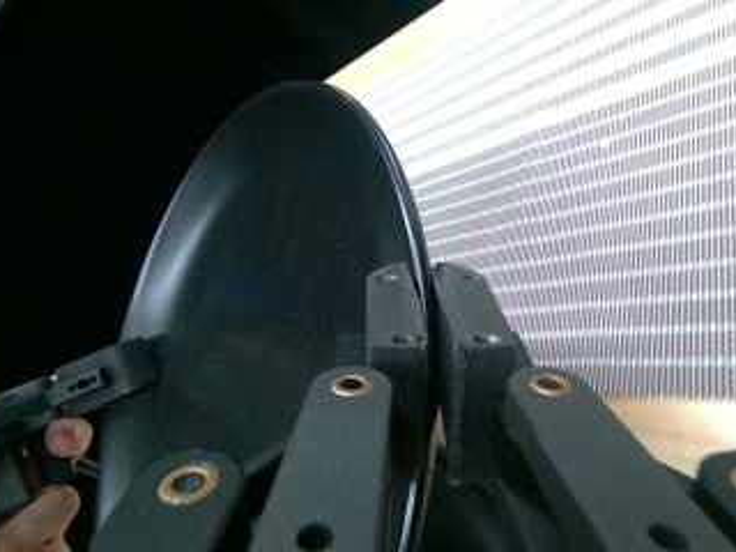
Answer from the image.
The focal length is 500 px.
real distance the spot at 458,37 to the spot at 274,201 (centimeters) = 28.1
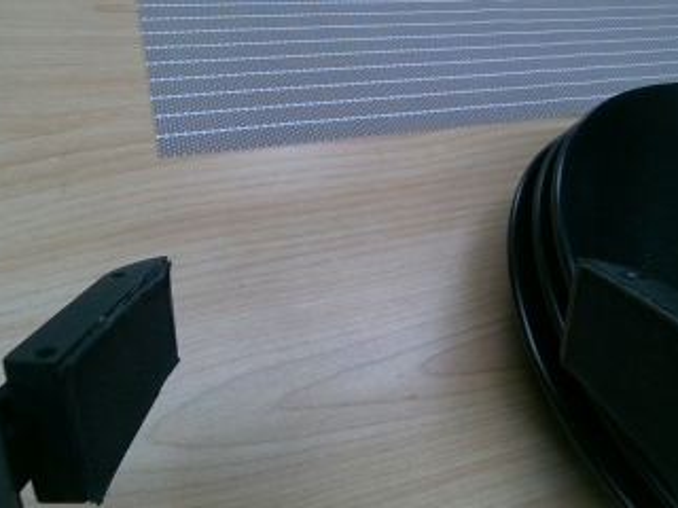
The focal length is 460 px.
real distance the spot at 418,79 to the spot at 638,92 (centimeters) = 10.4
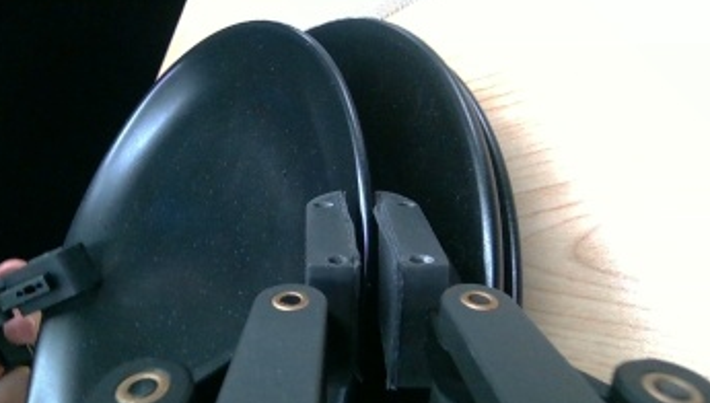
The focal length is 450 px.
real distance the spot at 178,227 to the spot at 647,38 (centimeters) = 18.9
